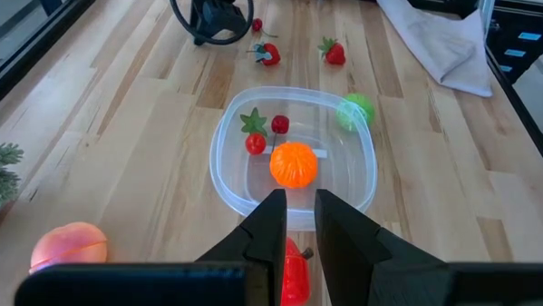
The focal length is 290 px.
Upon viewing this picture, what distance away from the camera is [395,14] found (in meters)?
0.57

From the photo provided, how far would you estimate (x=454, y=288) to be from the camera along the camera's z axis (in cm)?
3.6

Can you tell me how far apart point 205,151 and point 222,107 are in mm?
75

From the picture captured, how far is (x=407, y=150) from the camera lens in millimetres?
378

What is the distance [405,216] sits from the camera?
32.1 cm

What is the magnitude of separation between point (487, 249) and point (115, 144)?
43.0cm

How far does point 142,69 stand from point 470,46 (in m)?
0.56

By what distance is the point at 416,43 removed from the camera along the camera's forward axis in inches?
20.16

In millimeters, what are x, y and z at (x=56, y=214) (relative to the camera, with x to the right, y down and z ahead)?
(-211, 61, 291)

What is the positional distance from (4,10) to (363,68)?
2.55 m

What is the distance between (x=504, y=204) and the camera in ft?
1.12

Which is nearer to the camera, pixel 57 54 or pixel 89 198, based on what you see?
pixel 89 198

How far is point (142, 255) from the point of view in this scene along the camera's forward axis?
0.28 m

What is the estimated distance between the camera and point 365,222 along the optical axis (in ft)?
0.25

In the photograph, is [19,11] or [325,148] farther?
[19,11]

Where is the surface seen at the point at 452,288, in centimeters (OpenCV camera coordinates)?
(2.3, 1.7, 3.6)

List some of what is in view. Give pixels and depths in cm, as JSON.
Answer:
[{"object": "small glossy red cherry", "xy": [280, 124], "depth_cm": 36.3}, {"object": "green leaf cap", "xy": [253, 122], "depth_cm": 37.6}]

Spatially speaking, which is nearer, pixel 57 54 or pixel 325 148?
pixel 325 148
